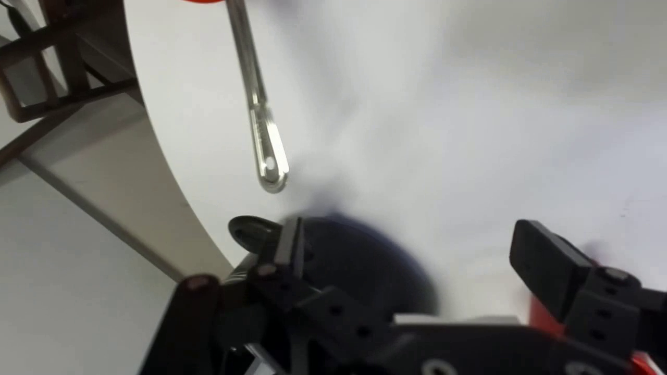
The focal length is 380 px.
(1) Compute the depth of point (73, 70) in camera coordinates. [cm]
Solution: 116.9
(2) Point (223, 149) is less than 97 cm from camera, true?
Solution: yes
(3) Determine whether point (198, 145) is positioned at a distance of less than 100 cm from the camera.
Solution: yes
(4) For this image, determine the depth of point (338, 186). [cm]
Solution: 39.7
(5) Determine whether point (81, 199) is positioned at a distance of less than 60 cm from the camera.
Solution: no
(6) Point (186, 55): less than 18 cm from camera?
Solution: no
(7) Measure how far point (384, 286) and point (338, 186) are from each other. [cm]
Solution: 11.0
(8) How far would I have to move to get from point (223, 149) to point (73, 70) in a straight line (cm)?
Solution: 102.9
